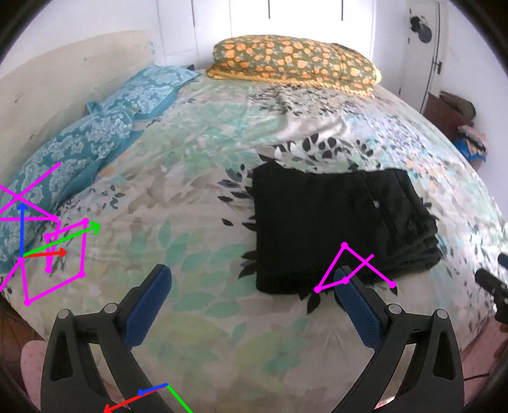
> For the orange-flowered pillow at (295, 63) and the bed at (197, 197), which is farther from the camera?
orange-flowered pillow
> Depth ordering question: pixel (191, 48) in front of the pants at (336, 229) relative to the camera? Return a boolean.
False
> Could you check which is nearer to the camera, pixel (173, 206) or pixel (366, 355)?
pixel (366, 355)
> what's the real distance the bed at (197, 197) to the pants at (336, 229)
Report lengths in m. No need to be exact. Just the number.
0.26
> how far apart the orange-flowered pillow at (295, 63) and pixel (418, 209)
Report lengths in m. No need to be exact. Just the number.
0.91
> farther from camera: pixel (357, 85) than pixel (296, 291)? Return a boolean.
True
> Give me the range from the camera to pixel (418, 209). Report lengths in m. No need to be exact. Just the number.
0.24
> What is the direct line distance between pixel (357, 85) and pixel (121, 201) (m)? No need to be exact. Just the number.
1.16
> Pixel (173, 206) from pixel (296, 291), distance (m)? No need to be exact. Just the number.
0.27
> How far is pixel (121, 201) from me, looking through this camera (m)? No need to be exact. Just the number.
0.38
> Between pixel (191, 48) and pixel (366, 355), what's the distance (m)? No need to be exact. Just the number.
2.52
